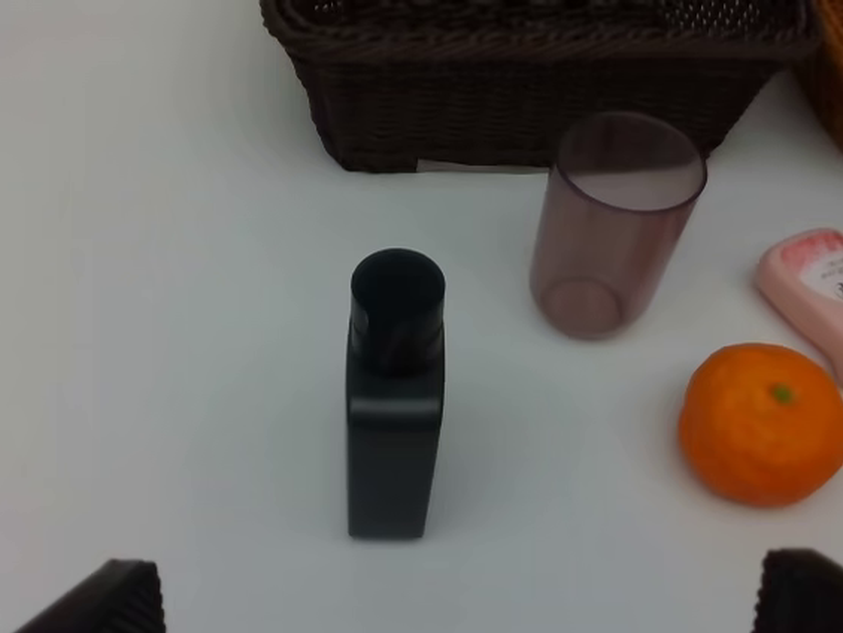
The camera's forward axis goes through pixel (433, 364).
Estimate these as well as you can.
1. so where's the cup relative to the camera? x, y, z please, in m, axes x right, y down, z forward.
(0.079, -0.059, 0.387)
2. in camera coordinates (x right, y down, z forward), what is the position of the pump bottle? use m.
(-0.013, 0.010, 0.297)
